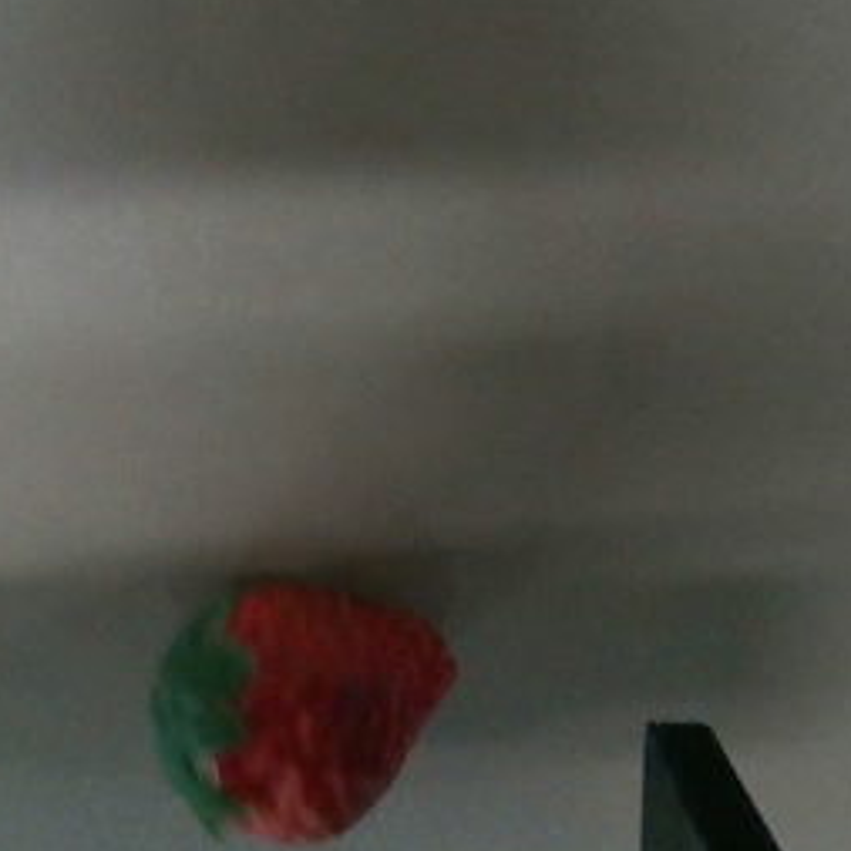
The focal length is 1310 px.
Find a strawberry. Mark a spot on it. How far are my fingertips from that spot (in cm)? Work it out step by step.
Where the fingertips would meet: at (261, 749), depth ≈ 16.4 cm
Strawberry: at (301, 694), depth ≈ 16.0 cm
Ahead = object depth - fingertip depth = 16.0 - 16.4 = -0.4 cm
Right of the fingertips ≈ 0.5 cm
Down from the fingertips ≈ -0.9 cm
Total distance = √(ahead² + right² + down²) = √((-0.4)² + 0.5² + (-0.9)²) = 1.1 cm
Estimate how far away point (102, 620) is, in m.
0.177
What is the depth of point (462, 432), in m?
0.170
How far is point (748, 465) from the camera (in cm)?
17.4
